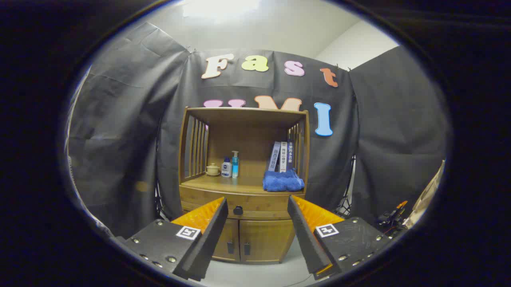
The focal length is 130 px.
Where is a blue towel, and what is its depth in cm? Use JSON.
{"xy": [279, 181], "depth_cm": 51.2}
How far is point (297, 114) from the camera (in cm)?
57.9
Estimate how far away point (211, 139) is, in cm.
86.4
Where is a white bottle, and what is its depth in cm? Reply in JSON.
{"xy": [226, 166], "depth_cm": 77.2}
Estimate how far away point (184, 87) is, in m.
0.78
